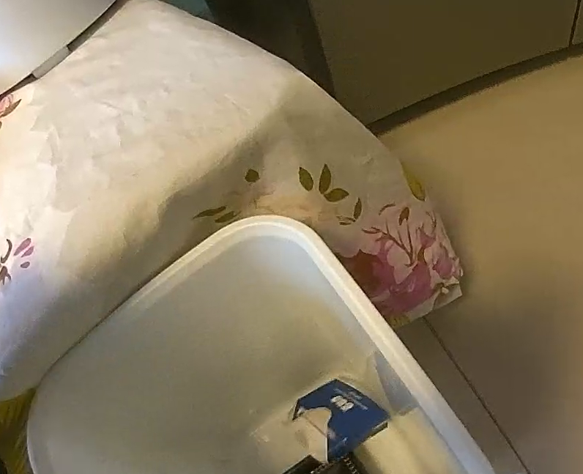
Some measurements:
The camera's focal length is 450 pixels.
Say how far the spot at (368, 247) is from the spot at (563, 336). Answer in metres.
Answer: about 0.270 m
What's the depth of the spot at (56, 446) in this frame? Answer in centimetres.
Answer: about 24.2 cm
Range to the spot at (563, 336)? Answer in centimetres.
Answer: about 40.7 cm
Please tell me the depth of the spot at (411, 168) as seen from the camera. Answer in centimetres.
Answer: about 56.8 cm
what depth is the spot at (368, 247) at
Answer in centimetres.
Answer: about 30.8 cm
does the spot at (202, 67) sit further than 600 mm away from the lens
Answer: no
